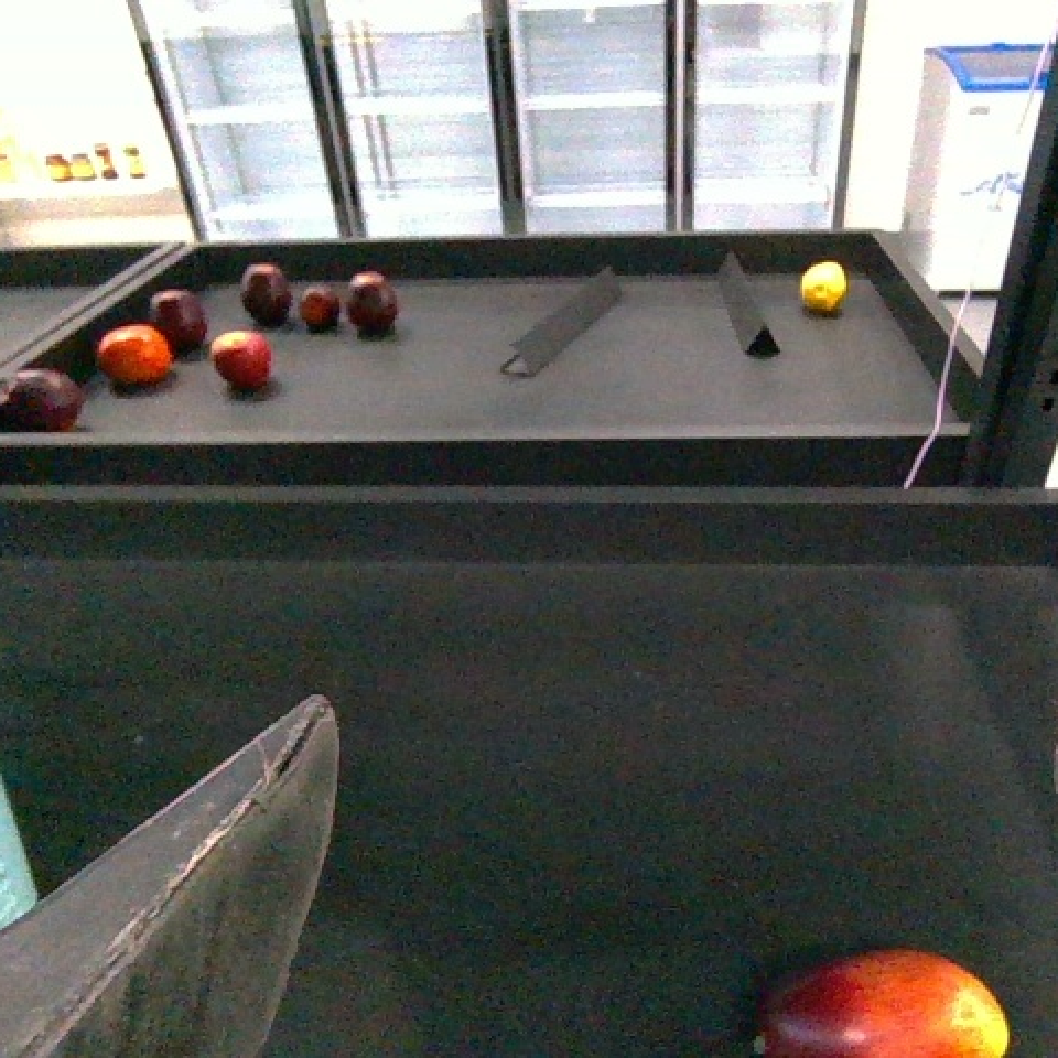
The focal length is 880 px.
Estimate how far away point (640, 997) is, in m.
0.452
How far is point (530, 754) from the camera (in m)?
0.598
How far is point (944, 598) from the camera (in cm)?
72.8
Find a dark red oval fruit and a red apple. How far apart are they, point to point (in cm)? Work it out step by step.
Dark red oval fruit: pixel (38, 397), depth ≈ 94.5 cm
Red apple: pixel (880, 1003), depth ≈ 39.7 cm
Offset in the image plane ≈ 83.8 cm
Depth offset = 94.5 − 39.7 = 54.8 cm
Total distance = √(offset in the image plane² + depth offset²) = √(83.8² + 54.8²) = 100.1 cm
